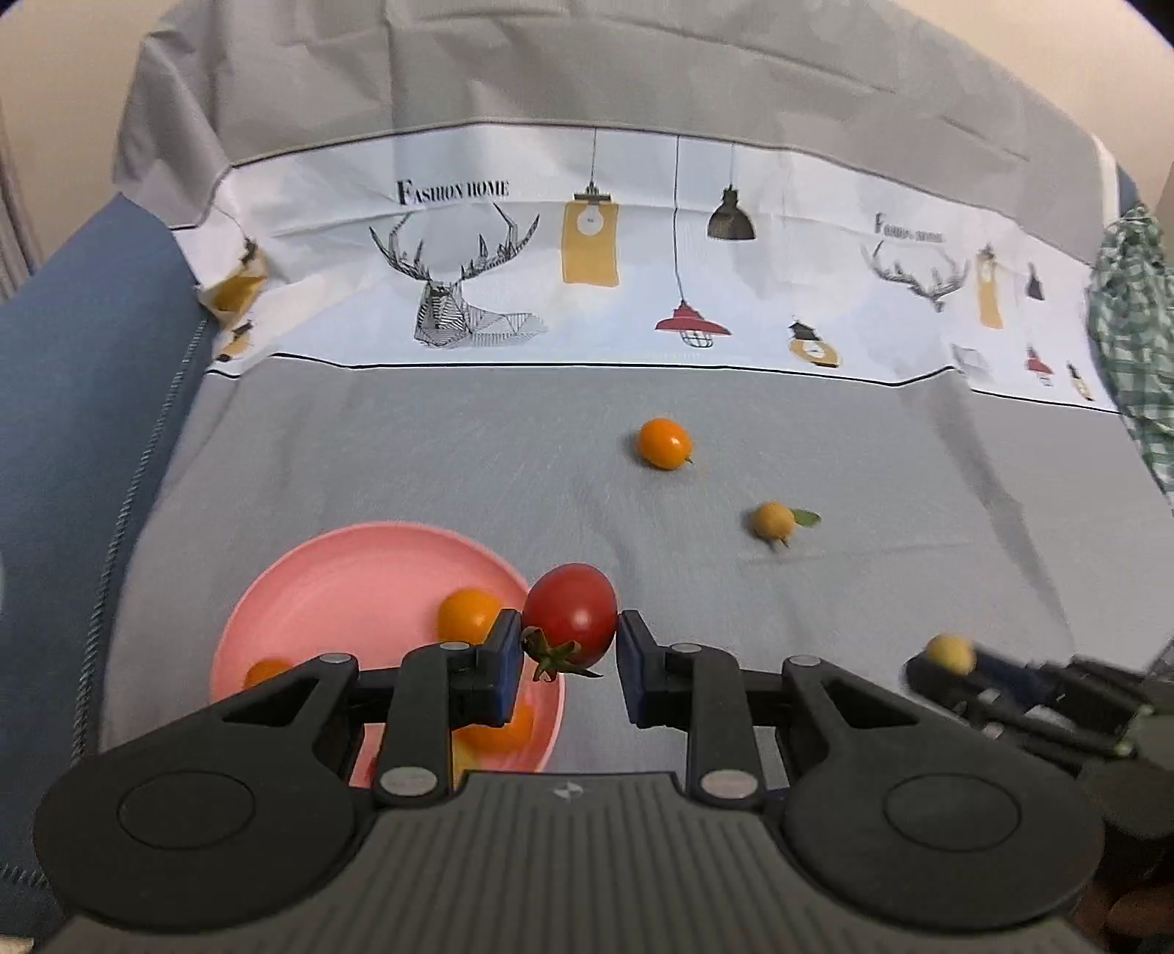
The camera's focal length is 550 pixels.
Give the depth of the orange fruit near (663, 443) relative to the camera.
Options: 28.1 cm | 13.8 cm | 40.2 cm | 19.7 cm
40.2 cm
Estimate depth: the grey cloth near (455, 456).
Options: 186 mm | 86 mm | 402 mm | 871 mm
402 mm
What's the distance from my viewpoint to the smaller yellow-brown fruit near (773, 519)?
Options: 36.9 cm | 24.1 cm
36.9 cm
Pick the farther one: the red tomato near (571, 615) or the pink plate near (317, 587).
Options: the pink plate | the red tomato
the pink plate
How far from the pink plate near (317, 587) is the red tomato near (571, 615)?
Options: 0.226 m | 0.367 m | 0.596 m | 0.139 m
0.226 m
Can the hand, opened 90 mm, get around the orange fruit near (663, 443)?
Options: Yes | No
Yes
